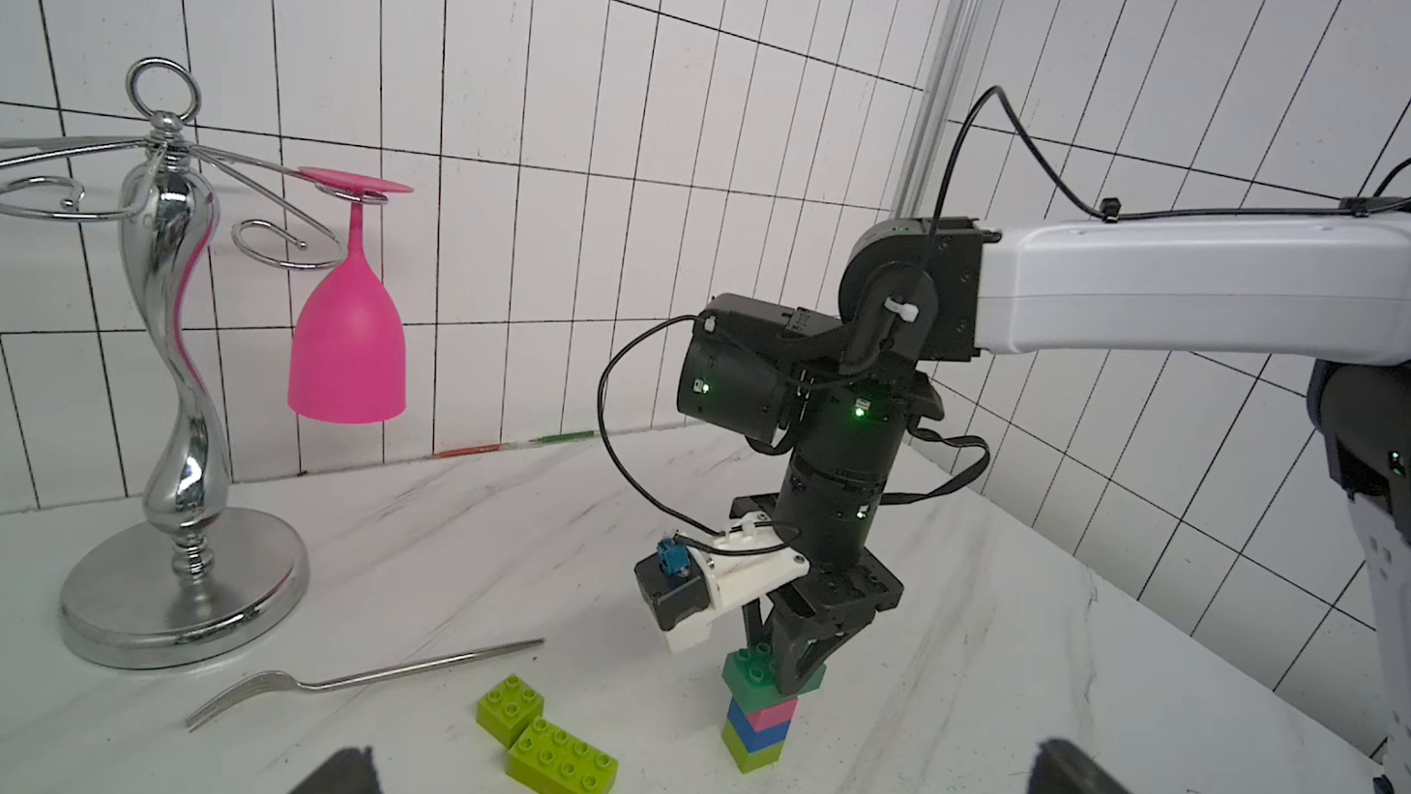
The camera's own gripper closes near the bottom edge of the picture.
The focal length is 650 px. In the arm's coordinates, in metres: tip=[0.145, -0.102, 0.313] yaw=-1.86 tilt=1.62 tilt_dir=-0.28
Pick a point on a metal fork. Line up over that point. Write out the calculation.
Metal fork: at (272, 681)
Spot straight below the gripper: below the image
Error right in the image ≈ -0.216 m
Error up in the image ≈ 0.255 m
Image right, in the arm's axes = (cos(yaw), sin(yaw)) = (cos(-1.86), sin(-1.86)) = (-0.285, -0.958)
Image up, in the arm's axes = (-sin(yaw), cos(yaw)) = (0.958, -0.285)
Move = error right × image right + error up × image up = -0.216 × (-0.285, -0.958) + 0.255 × (0.958, -0.285) = (0.306, 0.134) m
Target = tip + move = (0.145, -0.102) + (0.306, 0.134) = (0.451, 0.032) m
Length of the move = √(0.306² + 0.134²) = 0.334 m
Already lined up (within 0.02 m)? 0.334 ≥ 0.02, so no
